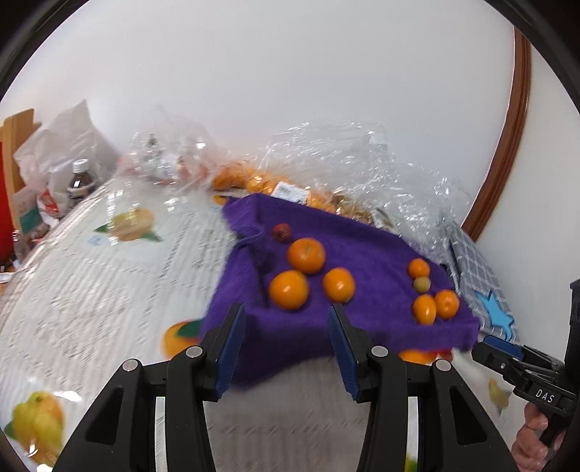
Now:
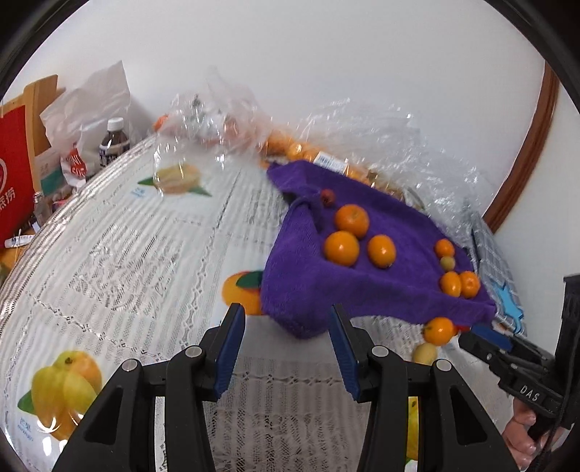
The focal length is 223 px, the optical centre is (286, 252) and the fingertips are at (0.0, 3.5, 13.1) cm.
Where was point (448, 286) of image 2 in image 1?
[421, 311]
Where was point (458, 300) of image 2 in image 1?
[431, 328]
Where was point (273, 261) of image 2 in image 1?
[212, 310]
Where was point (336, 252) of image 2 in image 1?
[281, 295]
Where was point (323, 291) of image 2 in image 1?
[266, 339]
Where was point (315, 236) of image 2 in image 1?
[255, 281]
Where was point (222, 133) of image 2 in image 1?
[175, 173]
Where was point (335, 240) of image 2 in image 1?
[281, 282]
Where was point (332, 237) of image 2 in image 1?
[277, 279]
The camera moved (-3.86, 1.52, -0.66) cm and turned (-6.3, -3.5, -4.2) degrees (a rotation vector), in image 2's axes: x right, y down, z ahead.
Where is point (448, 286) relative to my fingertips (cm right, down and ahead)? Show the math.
In image 1: (421, 311)
Lens distortion: too large to triangulate
Estimated depth: about 23.6 cm
Right of the camera: about 21.4 cm
Down from the camera: about 4.6 cm
Offset = (right, down, depth) - fingertips = (21.4, 4.6, 23.6) - (0.0, 3.5, 13.1) = (21.4, 1.1, 10.5) cm
Between the fingers? no
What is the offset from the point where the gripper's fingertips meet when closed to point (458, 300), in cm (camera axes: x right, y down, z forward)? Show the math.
In image 1: (431, 328)
Lens distortion: too large to triangulate
Estimated depth: about 19.1 cm
Right of the camera: about 19.3 cm
Down from the camera: about 5.4 cm
Offset = (right, down, depth) - fingertips = (19.3, 5.4, 19.1) - (0.0, 3.5, 13.1) = (19.3, 1.9, 6.0) cm
Between the fingers? no
